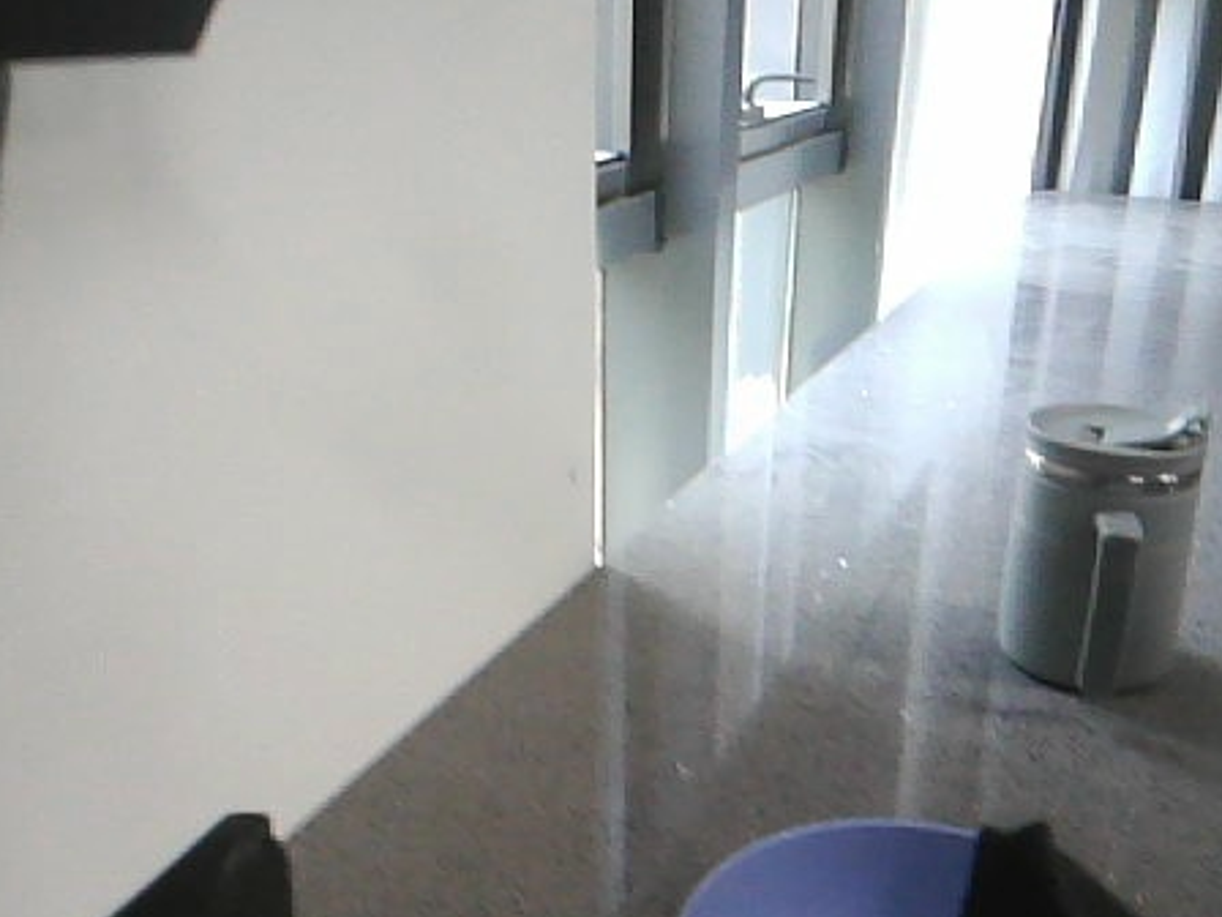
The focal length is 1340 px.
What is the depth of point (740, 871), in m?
0.424
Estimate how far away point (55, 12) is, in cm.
28.9
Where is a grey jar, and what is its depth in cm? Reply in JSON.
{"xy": [1097, 571], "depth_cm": 62.7}
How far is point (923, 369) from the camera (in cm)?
118.9
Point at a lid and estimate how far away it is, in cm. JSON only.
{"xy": [1089, 438], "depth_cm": 65.1}
